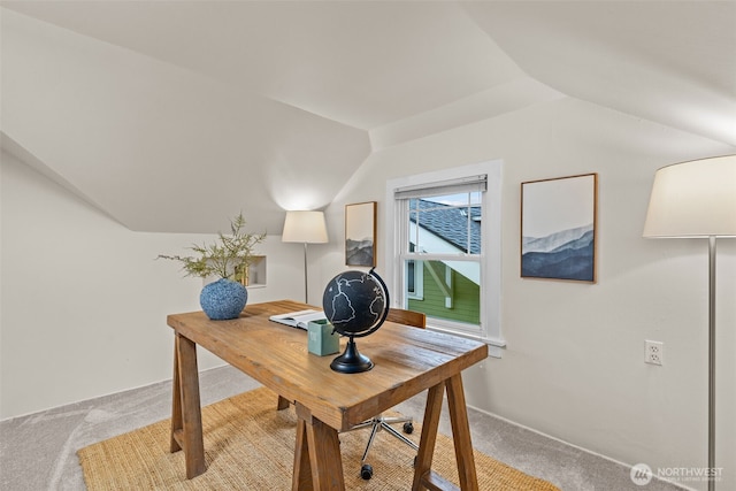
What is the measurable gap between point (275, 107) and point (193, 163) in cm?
78

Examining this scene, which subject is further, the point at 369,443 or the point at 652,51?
the point at 369,443

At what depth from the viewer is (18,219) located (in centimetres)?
233

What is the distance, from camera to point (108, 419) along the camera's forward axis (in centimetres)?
234

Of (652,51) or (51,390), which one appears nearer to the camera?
(652,51)

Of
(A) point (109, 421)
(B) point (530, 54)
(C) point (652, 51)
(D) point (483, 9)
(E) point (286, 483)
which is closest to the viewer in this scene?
(C) point (652, 51)

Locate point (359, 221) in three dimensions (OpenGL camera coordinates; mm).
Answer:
(-85, 239, -3307)

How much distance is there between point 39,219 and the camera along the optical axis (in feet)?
7.89

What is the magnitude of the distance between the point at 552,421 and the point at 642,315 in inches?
33.3

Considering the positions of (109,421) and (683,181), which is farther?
(109,421)

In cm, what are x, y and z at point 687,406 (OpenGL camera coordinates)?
(157, -79, -165)

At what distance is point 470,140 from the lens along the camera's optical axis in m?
2.49

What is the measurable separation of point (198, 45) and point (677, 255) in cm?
264

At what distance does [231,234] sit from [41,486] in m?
2.16

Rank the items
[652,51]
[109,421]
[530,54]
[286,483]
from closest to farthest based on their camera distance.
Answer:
[652,51], [530,54], [286,483], [109,421]

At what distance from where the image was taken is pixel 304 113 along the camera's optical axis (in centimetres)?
258

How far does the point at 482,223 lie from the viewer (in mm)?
2498

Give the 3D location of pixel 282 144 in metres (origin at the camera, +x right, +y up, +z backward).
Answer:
(-0.71, 0.84, -2.79)

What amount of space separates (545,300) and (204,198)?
9.09ft

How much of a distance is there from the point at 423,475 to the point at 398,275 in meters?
1.73

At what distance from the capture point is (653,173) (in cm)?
172

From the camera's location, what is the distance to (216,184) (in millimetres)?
2846

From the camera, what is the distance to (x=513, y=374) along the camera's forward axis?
227cm
